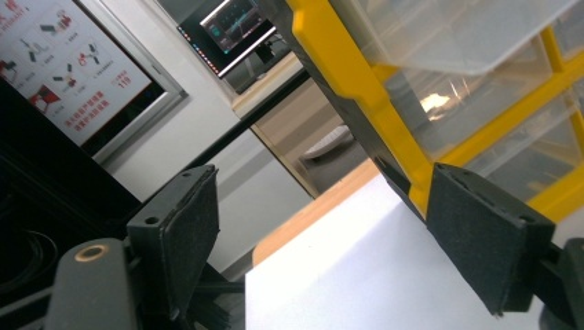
> Can you tell if point 332,281 is more than 0.6 m away from the camera?
No
> Given point 544,184 and point 543,125, return the one farther from the camera.
Point 544,184
> What's the distance from my viewpoint to point 139,57?
1.261 m
> Between point 543,125 and point 307,94, what's the distance?
1.268 m
> Tell me how much more distant point 307,94 is than point 504,117.
1.222 m
> Measure point 139,57 to point 544,184, straight line.
1.410 m
